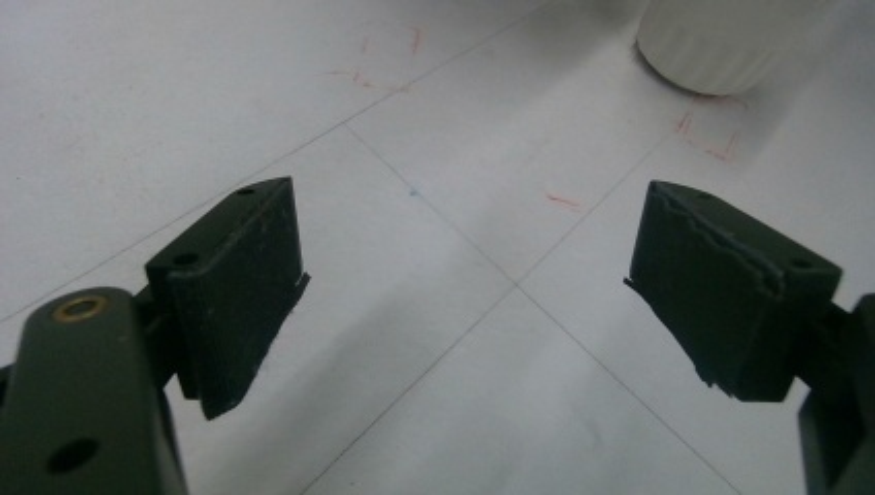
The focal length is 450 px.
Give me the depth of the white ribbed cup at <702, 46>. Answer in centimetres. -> It's 19.0 centimetres away.
